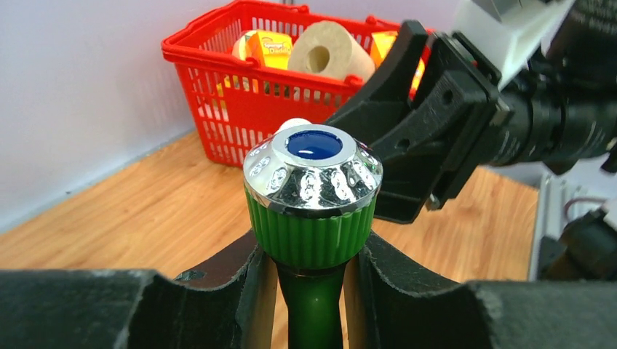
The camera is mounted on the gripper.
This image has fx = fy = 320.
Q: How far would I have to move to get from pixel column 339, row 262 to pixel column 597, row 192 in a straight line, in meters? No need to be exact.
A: Approximately 0.84 m.
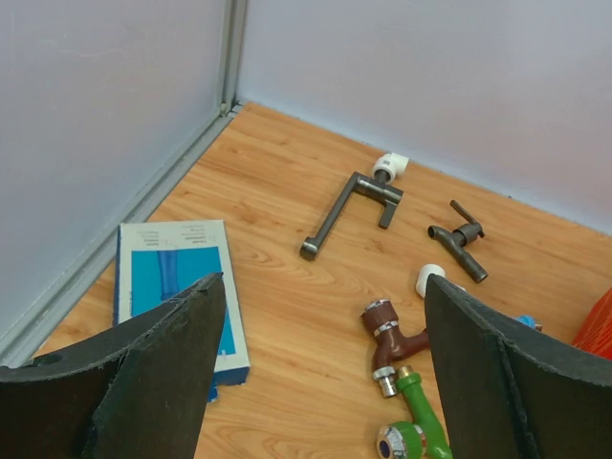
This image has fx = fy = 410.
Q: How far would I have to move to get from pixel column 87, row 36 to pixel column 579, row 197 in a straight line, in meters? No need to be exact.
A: Approximately 0.79 m.
